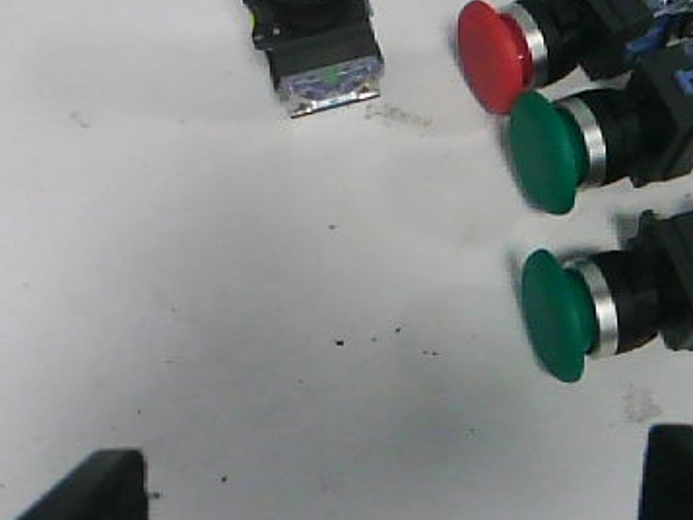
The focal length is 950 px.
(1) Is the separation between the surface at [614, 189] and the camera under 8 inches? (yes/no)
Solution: No
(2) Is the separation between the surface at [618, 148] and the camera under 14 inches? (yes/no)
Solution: Yes
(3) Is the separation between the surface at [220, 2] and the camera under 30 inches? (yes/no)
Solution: Yes
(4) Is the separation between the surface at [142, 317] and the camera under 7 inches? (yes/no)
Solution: No
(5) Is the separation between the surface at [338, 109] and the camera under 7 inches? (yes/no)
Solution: No
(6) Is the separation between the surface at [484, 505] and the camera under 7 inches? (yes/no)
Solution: No
